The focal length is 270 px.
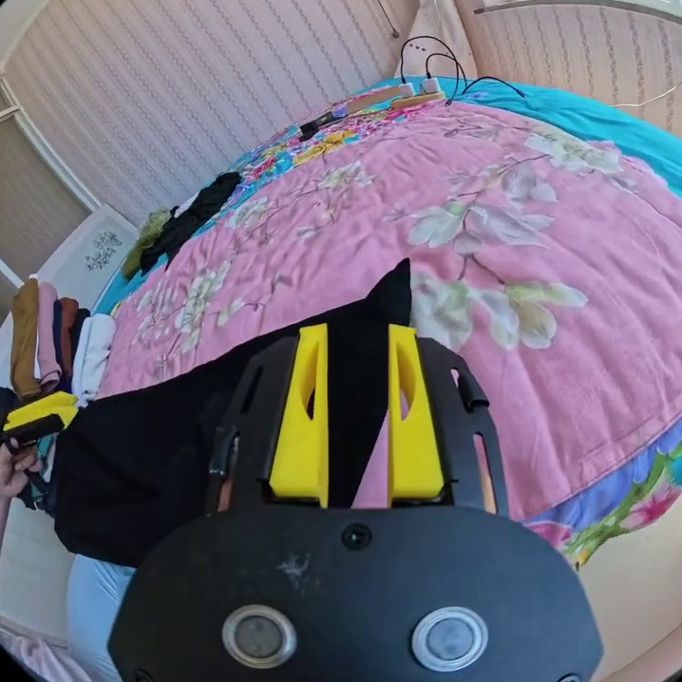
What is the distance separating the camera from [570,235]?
14.4 cm

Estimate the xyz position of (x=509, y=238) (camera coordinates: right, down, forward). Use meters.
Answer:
(0.130, -0.078, 0.170)

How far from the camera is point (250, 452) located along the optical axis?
0.219ft

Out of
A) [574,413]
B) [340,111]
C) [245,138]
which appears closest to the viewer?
[574,413]

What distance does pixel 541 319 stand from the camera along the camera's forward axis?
5.08 inches

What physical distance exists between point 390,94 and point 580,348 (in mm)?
980

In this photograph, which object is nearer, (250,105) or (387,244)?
(387,244)

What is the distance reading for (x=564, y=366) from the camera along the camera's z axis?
0.111 metres

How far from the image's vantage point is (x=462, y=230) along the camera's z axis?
0.651ft

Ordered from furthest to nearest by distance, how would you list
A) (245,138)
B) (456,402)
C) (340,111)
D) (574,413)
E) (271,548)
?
(245,138) > (340,111) > (574,413) > (456,402) > (271,548)

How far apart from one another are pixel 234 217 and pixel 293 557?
0.567 meters

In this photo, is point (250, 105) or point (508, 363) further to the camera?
point (250, 105)

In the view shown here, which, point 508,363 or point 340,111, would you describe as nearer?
point 508,363

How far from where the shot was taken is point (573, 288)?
4.95 inches

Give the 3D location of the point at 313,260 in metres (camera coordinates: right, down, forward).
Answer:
(-0.029, -0.085, 0.273)

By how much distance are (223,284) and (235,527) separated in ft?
1.191

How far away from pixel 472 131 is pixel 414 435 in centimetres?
44.1

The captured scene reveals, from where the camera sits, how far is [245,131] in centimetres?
103.4

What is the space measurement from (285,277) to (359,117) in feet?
2.157

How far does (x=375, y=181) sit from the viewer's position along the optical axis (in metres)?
0.318

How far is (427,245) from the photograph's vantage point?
0.210 meters

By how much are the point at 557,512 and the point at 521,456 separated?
35 mm

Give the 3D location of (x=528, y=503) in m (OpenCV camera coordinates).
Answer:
(0.088, 0.080, 0.094)
